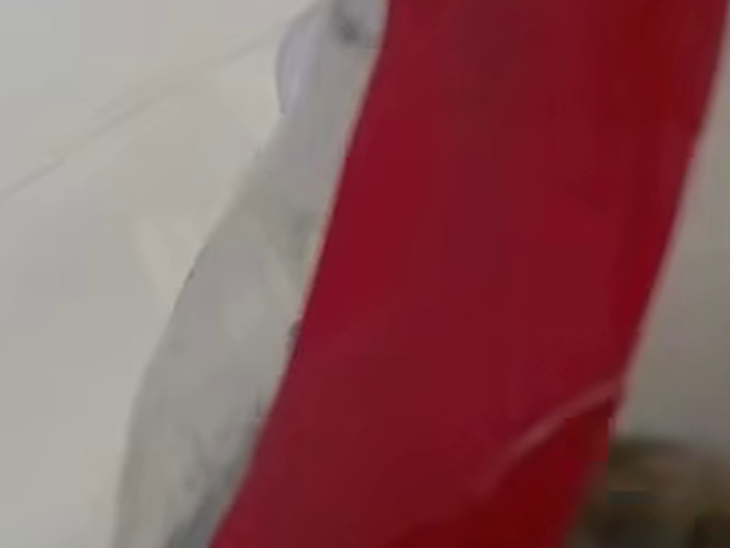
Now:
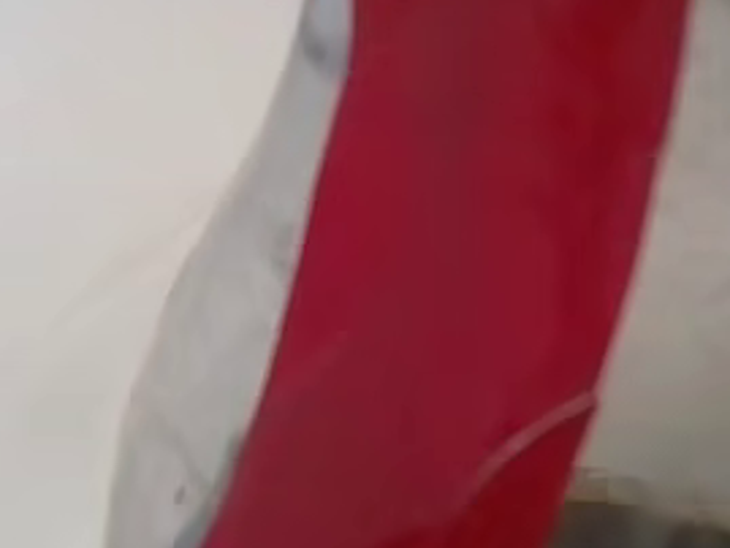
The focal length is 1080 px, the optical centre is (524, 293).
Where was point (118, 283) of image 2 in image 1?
[162, 119]
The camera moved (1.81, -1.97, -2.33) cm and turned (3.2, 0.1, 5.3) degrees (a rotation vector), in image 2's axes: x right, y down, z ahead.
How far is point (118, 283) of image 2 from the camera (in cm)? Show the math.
Match in image 1: (162, 119)
Lens distortion: small
Without the rotation = (162, 119) rotated by (-3.2, -0.1, -5.3) degrees = (151, 214)
Shift in y = 214 − 283 = -69 px
Pixels from centre = 214 − 293 = -79 px
Depth = (focal length × move down − pixels from centre × move ahead) / shift = (1080 × (-1.97) − (-79) × (-2.33)) / (-69) = (-2127.6 − 184.07) / (-69) = -2311.67 / (-69) = 33.5 cm
